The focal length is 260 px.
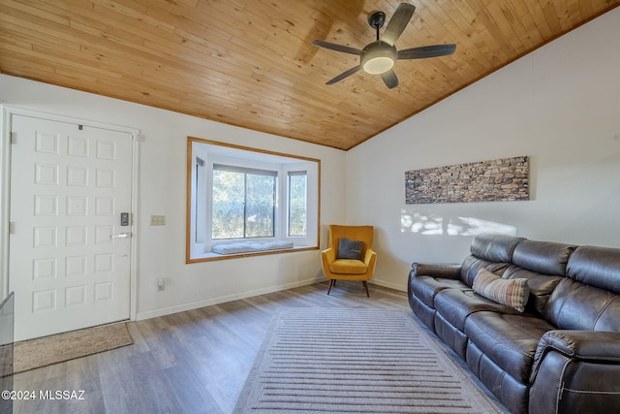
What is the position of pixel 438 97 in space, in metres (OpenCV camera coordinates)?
(1.86, -1.59, 3.72)

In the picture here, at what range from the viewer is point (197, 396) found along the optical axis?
1754 mm

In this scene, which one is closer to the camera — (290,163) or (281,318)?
(281,318)

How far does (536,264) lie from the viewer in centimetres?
229

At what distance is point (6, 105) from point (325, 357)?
3659mm

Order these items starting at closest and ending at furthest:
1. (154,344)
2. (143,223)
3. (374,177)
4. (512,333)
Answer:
(512,333) < (154,344) < (143,223) < (374,177)

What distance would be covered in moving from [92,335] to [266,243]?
2357 mm

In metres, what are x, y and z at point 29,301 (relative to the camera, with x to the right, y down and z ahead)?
(-2.65, 0.89, 2.42)

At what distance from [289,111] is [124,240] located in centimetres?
258

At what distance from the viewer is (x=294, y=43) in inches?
97.6

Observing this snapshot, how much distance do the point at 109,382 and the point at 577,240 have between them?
4.39 m

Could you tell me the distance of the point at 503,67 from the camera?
126 inches

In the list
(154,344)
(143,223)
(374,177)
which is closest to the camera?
(154,344)

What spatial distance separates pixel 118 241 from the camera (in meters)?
2.87

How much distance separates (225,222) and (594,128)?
4.88m

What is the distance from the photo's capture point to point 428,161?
12.8 feet

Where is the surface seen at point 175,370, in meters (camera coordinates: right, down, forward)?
(-1.06, 1.29, 2.03)

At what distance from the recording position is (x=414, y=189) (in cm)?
404

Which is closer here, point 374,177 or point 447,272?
point 447,272

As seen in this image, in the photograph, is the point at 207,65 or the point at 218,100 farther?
the point at 218,100

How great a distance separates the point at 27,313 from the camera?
242 centimetres

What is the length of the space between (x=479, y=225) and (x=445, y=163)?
982 millimetres

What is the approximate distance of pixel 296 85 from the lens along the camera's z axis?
10.1 feet
